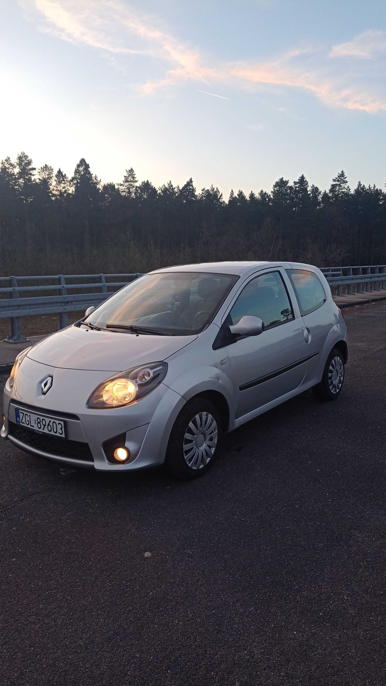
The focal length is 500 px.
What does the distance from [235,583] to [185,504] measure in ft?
2.86

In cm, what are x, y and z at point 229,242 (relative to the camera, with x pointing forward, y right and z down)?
(6419, 462, -1286)

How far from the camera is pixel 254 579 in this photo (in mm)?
2605

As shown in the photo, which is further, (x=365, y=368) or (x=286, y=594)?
(x=365, y=368)

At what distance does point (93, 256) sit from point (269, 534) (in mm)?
35830

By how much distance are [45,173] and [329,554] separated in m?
70.1

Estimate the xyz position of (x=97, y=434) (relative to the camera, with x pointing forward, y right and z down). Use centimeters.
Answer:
(329, -63, 60)

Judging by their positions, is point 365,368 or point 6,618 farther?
point 365,368

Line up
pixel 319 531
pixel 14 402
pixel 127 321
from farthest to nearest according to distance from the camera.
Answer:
1. pixel 127 321
2. pixel 14 402
3. pixel 319 531

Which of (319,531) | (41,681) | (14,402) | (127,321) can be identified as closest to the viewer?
(41,681)

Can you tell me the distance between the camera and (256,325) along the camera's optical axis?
4.03 m

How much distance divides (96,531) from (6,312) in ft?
21.9

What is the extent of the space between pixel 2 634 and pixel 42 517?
101 cm

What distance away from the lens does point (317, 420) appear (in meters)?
5.18

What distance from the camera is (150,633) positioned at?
2.23 metres

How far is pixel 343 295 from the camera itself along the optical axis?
73.4 feet

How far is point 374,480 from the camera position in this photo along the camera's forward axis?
3789 mm

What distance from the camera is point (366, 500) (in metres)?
3.46

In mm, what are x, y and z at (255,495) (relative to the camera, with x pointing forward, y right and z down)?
(3545, 442, 1079)

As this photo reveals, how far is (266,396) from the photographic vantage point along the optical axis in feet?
14.8

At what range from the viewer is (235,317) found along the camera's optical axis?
423 cm

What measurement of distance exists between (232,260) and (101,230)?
62.4 metres

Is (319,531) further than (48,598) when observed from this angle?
Yes
